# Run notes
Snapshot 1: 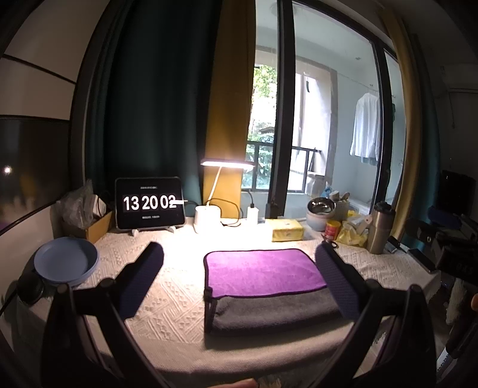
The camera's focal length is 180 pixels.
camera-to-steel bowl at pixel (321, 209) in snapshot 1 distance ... 69.0 cm
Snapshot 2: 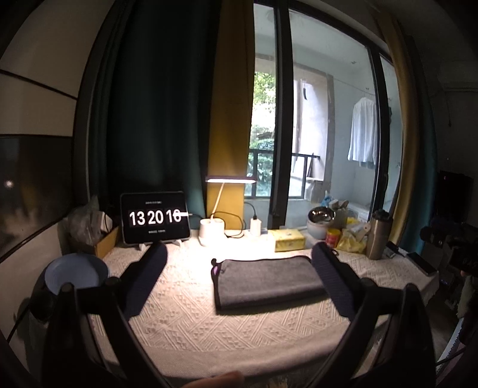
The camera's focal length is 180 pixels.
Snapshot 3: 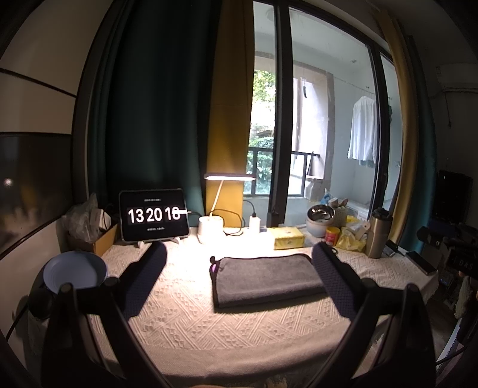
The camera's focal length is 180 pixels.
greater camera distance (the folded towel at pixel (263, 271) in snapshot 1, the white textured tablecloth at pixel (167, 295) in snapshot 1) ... the folded towel
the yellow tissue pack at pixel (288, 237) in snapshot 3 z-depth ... 60.4 cm
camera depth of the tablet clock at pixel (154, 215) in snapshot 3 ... 59.7 cm
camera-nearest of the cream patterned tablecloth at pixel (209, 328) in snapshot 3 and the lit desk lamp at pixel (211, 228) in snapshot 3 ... the cream patterned tablecloth
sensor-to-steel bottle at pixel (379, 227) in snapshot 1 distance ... 45.4 cm
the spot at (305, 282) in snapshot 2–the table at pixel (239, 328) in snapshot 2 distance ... 21.3 cm
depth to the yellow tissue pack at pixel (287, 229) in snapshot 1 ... 58.8 cm
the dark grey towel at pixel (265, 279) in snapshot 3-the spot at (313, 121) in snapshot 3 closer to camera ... the dark grey towel at pixel (265, 279) in snapshot 3
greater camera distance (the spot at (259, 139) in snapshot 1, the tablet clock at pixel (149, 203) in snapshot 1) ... the spot at (259, 139) in snapshot 1
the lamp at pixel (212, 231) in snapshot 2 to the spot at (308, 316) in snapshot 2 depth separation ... 34.9 cm
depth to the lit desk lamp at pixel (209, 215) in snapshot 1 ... 64.2 cm
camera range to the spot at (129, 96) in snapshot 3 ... 51.7 cm
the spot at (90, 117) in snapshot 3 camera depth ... 44.8 cm
